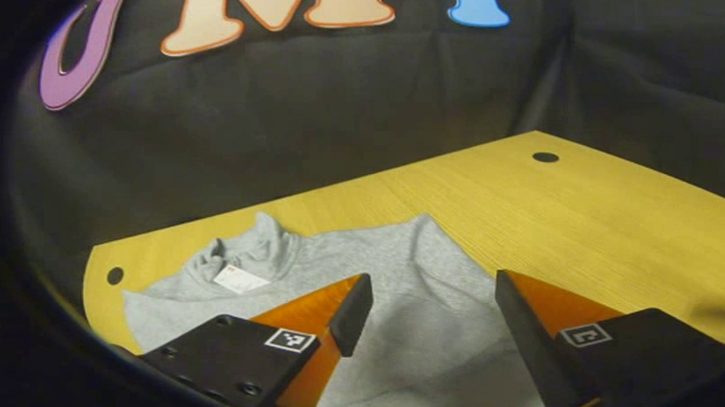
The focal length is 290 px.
[request] Quick one: the table at 620,220 nearer the lens than the surface at 497,135? Write 1 for yes and 0 for no.
[reply] 1
[request] With the surface at 527,319 as zero, what's the depth of the grey garment at 405,310 in m? Answer in a sentence.
[reply] The front-to-back separation from the surface at 527,319 back to the grey garment at 405,310 is 0.138 meters.
[request] I'd like the distance from the camera to the surface at 444,86. Use m. Answer in a sentence.
[reply] Along the camera's viewing axis, the surface at 444,86 is 0.477 meters out.
